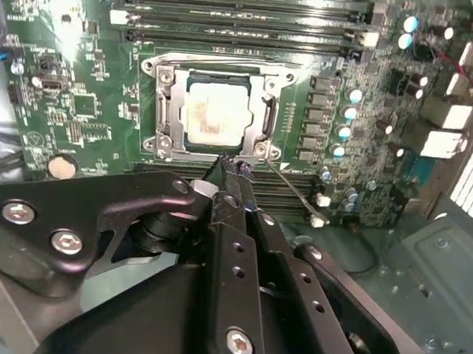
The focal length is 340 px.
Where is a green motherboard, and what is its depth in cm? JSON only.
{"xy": [323, 86], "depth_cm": 22.3}
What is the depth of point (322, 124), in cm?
24.1
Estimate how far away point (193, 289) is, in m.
0.079
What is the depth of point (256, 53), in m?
0.217
